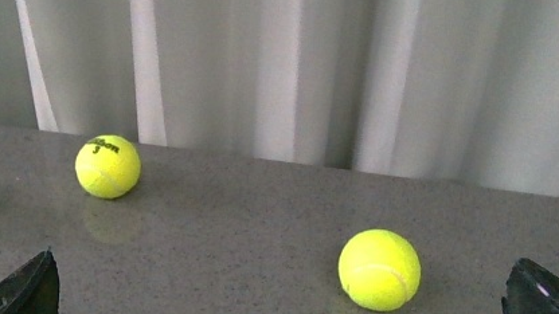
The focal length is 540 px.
> Looking at the yellow tennis ball @ (379, 263), how wide is it in cm?
Close to 6.5 centimetres.
> Depth to the yellow tennis ball @ (379, 263), please. (Unit: cm)
The yellow tennis ball @ (379, 263) sits about 43.0 centimetres away.
